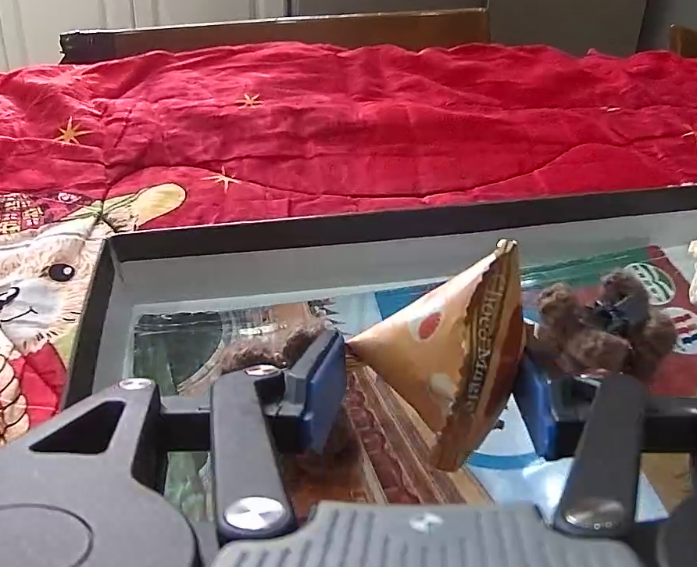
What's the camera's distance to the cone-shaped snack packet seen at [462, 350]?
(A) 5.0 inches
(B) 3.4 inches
(A)
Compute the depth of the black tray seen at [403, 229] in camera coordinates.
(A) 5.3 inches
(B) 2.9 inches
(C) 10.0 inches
(C)
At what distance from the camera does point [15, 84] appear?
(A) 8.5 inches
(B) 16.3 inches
(B)
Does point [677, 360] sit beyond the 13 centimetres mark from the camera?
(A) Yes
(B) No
(A)
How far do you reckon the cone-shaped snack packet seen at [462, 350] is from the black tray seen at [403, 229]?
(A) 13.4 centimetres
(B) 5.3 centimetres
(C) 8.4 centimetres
(A)
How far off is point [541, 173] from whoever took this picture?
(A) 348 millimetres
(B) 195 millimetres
(A)
